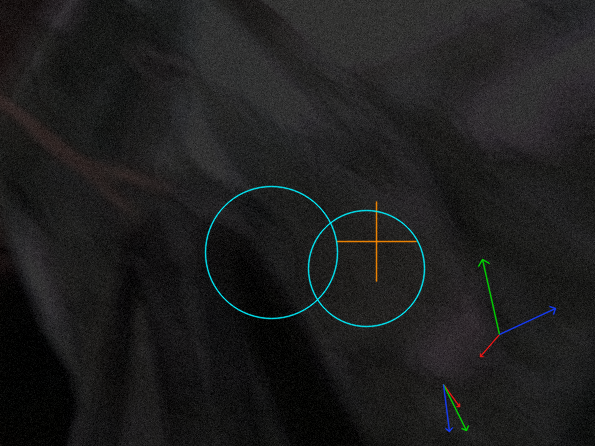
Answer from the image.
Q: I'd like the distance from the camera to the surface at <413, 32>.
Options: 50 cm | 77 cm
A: 77 cm
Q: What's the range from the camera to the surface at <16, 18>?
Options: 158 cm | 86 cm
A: 158 cm
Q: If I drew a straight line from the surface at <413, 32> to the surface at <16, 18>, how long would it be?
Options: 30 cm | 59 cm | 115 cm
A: 115 cm
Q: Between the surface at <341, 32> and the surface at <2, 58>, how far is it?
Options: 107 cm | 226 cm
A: 107 cm
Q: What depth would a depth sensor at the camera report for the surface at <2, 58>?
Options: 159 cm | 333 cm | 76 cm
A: 159 cm
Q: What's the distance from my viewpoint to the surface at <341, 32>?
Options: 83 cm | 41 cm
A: 83 cm
